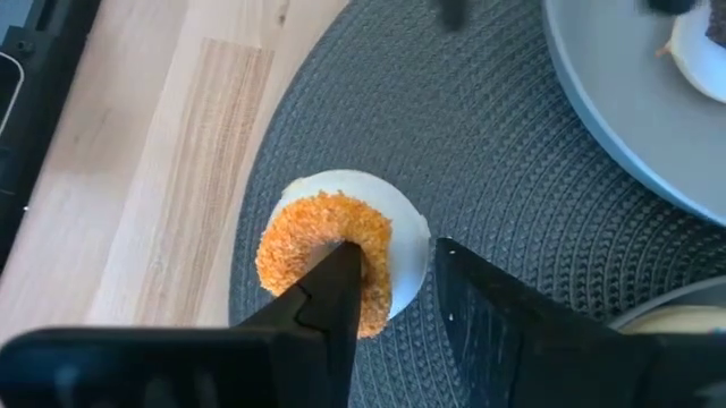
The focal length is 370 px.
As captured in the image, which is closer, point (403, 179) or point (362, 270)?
point (362, 270)

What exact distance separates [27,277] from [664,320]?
23.8 centimetres

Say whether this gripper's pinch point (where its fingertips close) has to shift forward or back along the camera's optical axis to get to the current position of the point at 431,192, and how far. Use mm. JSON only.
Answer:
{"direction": "forward", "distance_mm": 33}

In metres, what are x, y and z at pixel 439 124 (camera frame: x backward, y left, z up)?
(-0.145, -0.031, 0.032)

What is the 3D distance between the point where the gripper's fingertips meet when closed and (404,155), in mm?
52

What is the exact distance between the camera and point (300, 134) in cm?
15.1

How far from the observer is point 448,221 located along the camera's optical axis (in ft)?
0.46

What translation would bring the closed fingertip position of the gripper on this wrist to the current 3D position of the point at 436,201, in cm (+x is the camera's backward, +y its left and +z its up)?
(-3.2, -1.8, 2.0)

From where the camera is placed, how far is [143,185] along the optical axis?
157 mm

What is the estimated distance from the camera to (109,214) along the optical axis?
157 mm

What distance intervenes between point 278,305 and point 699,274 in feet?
0.48

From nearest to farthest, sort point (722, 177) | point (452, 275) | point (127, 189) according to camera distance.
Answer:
1. point (452, 275)
2. point (722, 177)
3. point (127, 189)

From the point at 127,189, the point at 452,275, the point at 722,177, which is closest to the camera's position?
the point at 452,275

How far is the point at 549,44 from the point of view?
0.13 metres

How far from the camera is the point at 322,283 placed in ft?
0.25

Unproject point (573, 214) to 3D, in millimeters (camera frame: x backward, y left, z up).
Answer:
(-135, -78, -4)

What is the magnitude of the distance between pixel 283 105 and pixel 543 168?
10.7 cm

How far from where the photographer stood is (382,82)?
15.0cm

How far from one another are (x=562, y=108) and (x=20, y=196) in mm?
232

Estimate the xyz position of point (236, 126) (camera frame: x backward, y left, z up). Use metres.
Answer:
(-0.156, 0.053, 0.033)

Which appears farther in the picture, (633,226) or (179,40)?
(179,40)

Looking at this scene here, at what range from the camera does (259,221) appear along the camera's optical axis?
0.15 m

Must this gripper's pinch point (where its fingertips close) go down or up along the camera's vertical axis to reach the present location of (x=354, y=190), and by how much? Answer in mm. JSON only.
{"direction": "up", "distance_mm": 22}

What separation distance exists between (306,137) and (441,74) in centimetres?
6.0

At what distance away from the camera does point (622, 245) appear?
132mm

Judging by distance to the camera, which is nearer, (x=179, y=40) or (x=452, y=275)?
(x=452, y=275)

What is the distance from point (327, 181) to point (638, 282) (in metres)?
0.12
